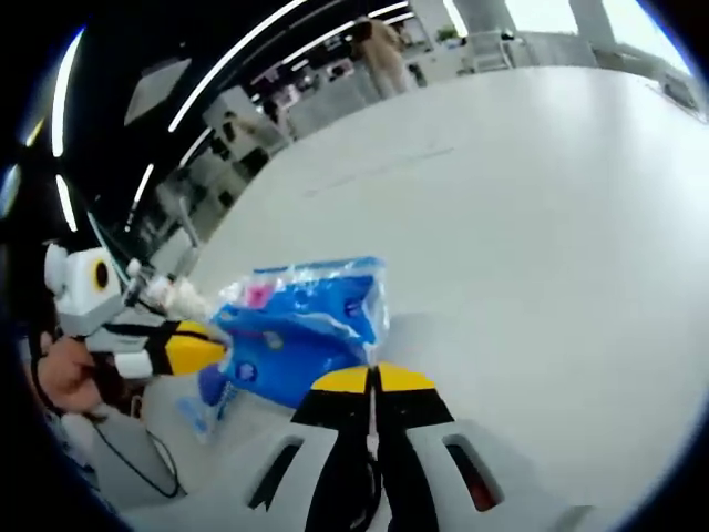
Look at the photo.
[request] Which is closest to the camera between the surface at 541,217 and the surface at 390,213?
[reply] The surface at 541,217.
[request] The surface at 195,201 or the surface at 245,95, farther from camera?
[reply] The surface at 195,201.
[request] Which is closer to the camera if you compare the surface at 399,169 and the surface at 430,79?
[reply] The surface at 399,169.
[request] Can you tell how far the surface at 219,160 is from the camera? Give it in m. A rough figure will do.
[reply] 3.4 metres.
